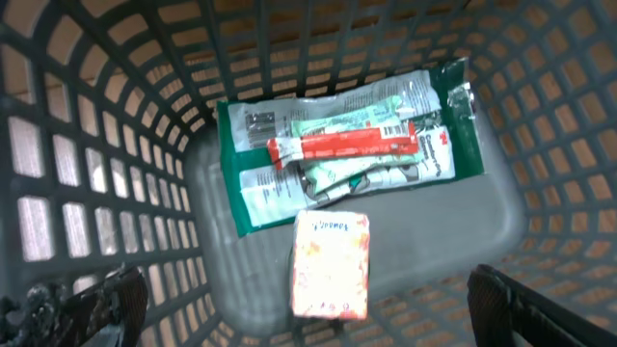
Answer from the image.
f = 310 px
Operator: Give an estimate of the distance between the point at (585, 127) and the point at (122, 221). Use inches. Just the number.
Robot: 14.7
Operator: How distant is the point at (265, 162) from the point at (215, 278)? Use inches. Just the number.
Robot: 4.9
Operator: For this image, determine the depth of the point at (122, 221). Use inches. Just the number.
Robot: 7.7
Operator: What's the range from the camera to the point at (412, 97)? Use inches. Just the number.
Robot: 13.8
